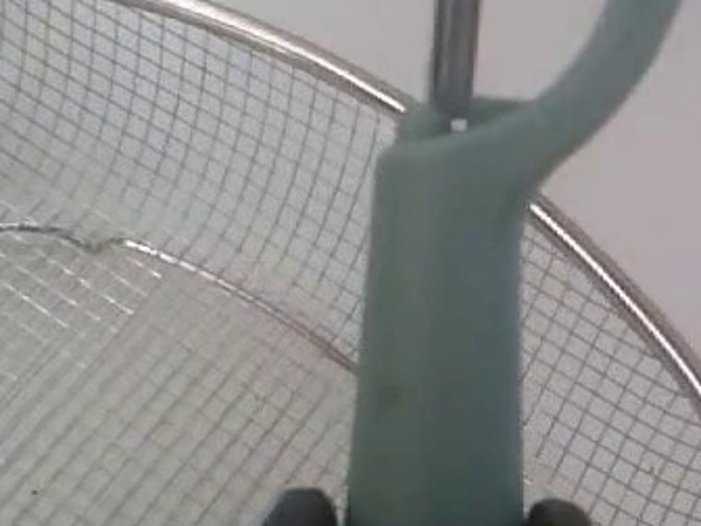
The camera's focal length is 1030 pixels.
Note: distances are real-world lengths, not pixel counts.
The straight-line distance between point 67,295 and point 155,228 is 1.2 inches.
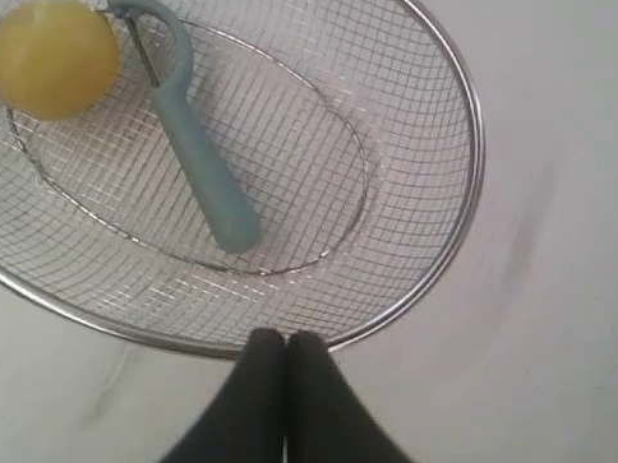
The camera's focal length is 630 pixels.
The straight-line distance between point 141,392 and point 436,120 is 8.2 inches.
